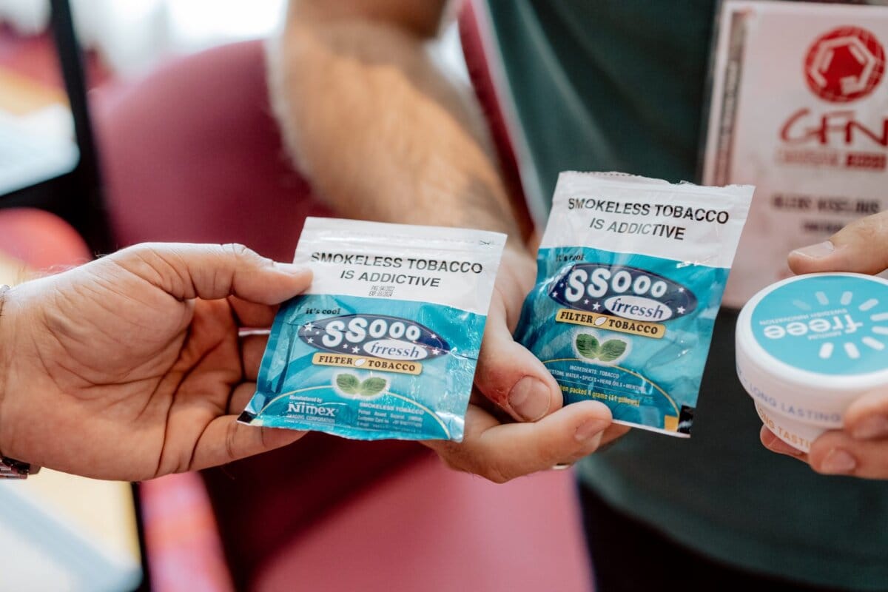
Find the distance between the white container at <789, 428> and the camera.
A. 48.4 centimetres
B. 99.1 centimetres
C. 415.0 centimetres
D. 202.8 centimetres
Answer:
A.
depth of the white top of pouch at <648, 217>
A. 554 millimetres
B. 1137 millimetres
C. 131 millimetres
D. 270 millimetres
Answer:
A.
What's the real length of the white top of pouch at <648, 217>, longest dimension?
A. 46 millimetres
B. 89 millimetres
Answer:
B.
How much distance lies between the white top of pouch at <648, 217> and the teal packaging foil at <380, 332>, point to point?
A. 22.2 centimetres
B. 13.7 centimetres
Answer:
B.
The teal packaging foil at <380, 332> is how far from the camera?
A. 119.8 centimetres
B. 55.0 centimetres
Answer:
B.
